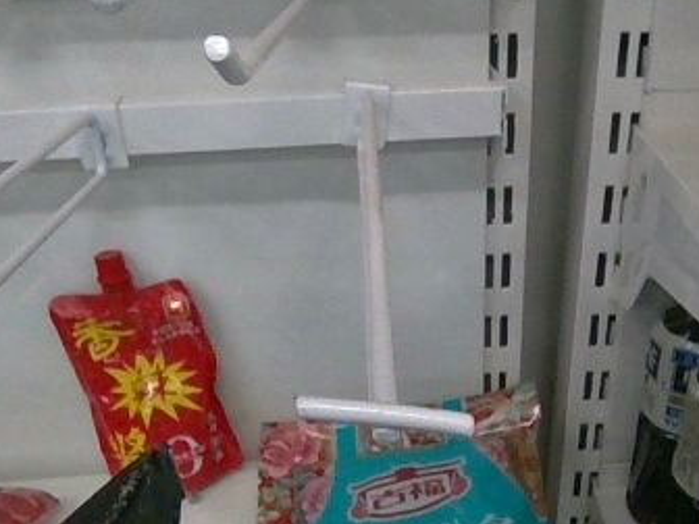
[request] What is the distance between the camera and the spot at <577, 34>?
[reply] Approx. 0.507 m.
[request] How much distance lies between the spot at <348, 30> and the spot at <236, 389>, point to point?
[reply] Approx. 0.258 m.
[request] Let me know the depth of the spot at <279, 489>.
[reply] Approx. 0.563 m.
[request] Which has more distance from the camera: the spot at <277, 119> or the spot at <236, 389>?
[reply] The spot at <236, 389>.
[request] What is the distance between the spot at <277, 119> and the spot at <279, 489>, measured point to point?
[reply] Approx. 0.248 m.
